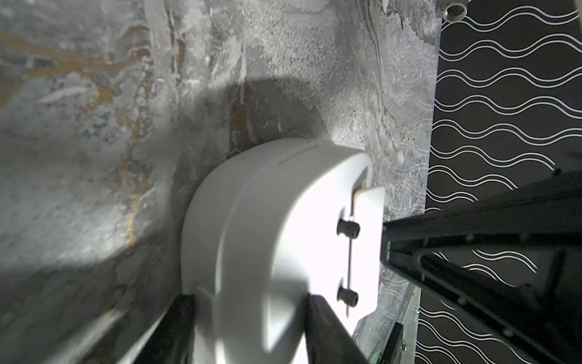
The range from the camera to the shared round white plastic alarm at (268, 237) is 8.1 cm.
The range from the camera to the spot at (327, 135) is 17.0 cm.
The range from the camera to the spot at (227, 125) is 10.0 cm.
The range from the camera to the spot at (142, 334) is 8.7 cm.
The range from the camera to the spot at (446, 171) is 58.7 cm.
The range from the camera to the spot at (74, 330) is 6.9 cm.
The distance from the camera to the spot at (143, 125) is 7.3 cm.
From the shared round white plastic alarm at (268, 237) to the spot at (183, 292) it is 3.9 cm.
